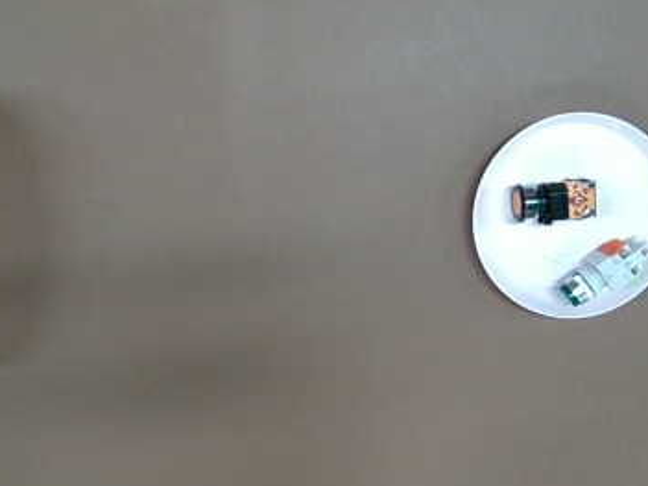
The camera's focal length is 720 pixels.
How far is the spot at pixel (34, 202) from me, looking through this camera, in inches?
25.9 in
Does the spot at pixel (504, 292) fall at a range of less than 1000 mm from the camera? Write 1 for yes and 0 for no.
1
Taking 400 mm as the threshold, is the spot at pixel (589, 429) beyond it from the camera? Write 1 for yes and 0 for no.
1
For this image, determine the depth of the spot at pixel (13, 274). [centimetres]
66.7 cm
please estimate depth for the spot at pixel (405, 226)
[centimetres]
65.9 cm
